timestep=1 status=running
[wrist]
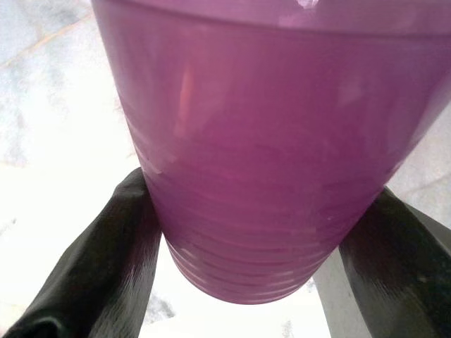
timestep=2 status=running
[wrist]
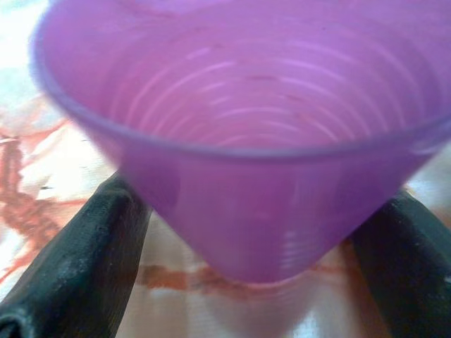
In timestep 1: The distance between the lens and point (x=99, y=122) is 63.1 cm.
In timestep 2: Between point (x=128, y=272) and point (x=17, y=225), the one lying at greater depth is point (x=17, y=225).
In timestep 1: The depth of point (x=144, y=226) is 6.9 cm.
